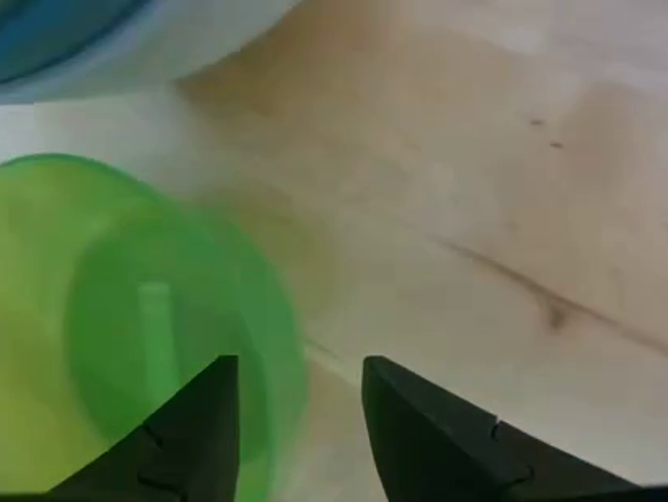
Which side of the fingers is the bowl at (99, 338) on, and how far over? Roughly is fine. Left by 7 centimetres.
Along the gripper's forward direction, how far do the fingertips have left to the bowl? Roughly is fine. Roughly 7 centimetres.
